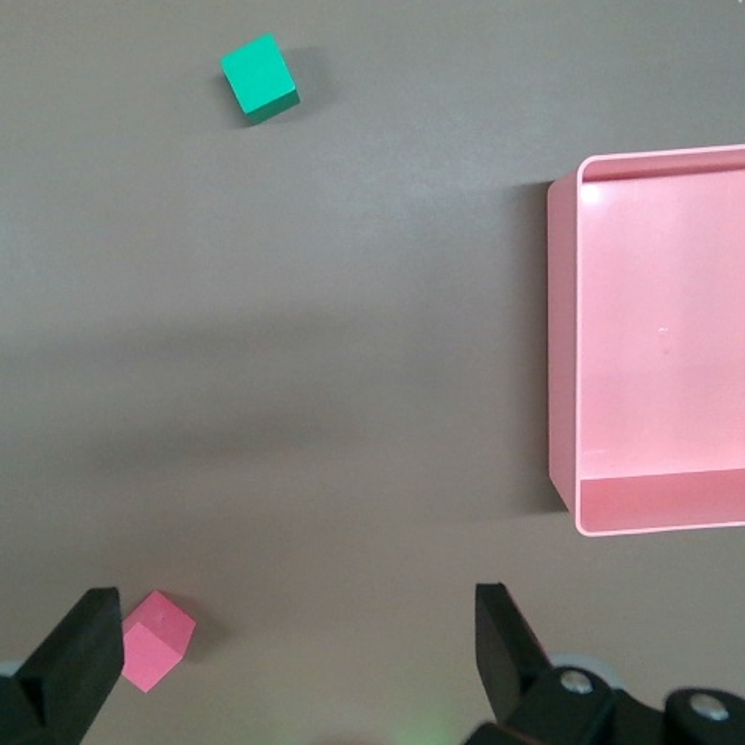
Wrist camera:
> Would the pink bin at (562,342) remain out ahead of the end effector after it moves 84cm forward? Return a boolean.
false
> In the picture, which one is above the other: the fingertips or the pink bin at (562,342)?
the pink bin at (562,342)
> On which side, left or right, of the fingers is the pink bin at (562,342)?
right
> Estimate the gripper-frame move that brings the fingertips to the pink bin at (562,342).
21.8cm right, then 4.5cm up, then 38.9cm forward
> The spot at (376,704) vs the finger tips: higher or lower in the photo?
lower
